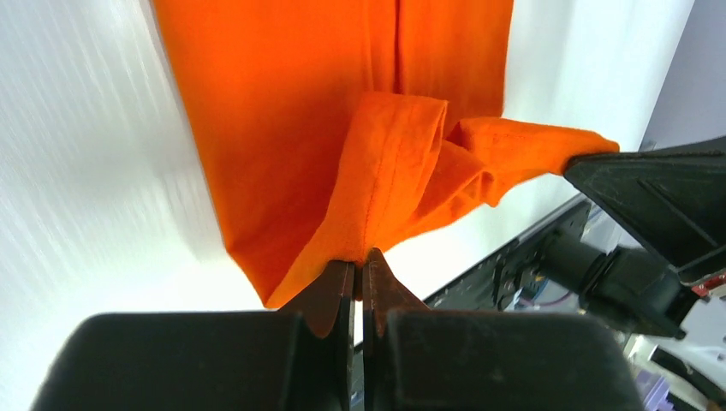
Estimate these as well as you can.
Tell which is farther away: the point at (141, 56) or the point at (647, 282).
The point at (647, 282).
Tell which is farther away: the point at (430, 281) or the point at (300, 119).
The point at (430, 281).
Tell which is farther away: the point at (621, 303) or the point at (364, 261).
The point at (621, 303).
